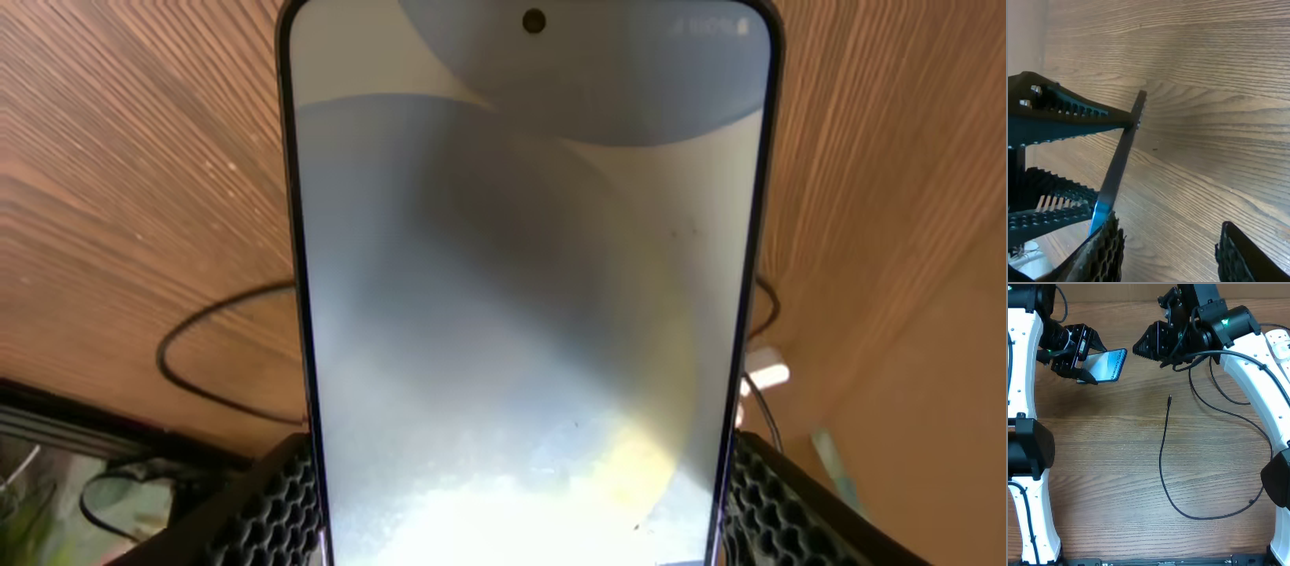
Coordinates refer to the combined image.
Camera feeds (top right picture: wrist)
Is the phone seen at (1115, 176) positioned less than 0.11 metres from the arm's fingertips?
yes

